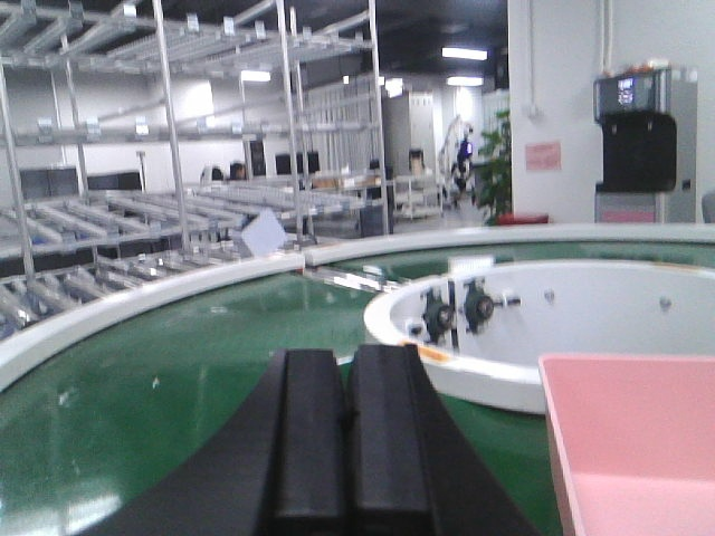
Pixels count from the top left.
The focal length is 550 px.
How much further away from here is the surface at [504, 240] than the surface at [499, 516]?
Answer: 155.0 centimetres
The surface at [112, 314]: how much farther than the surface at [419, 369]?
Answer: 95.4 centimetres
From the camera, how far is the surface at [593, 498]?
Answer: 43.7 centimetres
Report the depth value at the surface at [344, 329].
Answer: 91.8 centimetres
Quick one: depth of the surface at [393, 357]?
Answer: 11.0 centimetres
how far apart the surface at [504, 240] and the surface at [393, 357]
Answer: 158.1 centimetres
